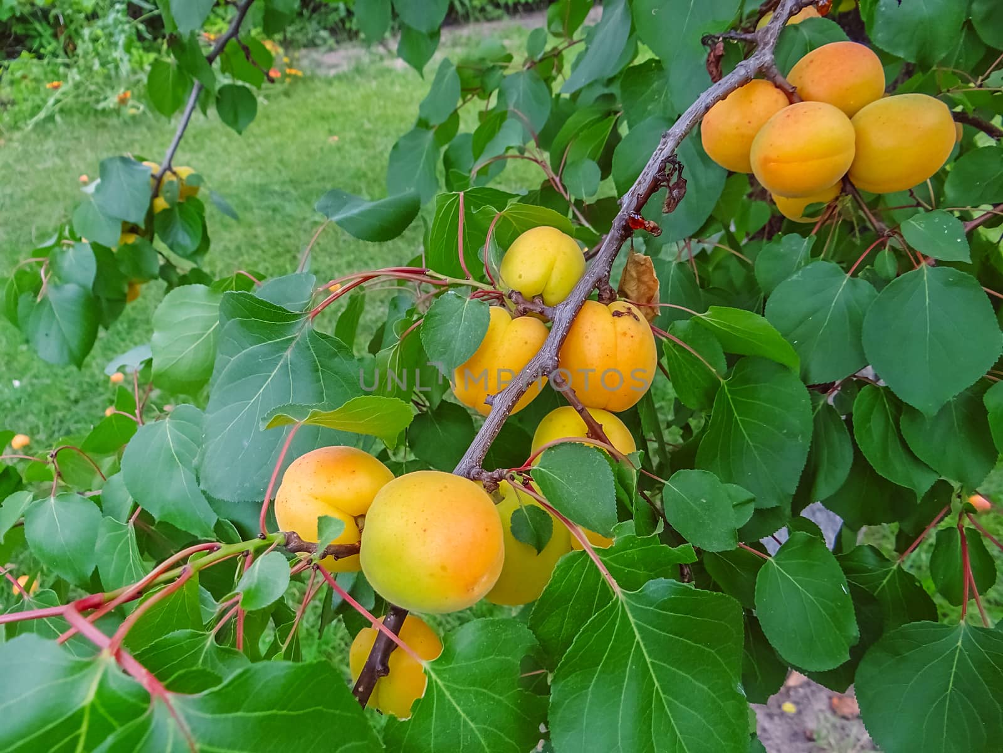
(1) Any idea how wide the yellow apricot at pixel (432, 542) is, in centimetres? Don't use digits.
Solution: four centimetres
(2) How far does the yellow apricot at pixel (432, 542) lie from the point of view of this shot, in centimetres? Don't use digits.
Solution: twenty-seven centimetres
